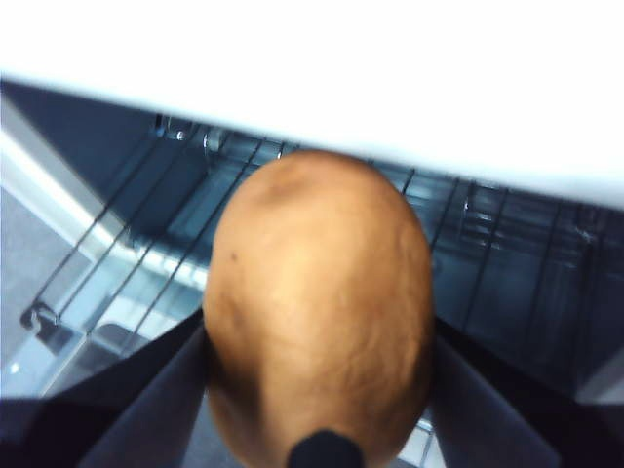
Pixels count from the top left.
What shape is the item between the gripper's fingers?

It is a rounded oval.

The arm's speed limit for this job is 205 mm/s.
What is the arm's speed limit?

The arm's speed limit is 205 mm/s.

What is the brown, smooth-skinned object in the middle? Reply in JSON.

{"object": "potato"}

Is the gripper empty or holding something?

Holding something

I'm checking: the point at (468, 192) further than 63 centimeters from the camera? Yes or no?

No

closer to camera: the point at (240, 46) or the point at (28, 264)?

Going with the point at (240, 46).

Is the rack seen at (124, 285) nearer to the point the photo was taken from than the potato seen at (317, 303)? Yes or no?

No

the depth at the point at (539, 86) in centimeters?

That's 6.2 centimeters.

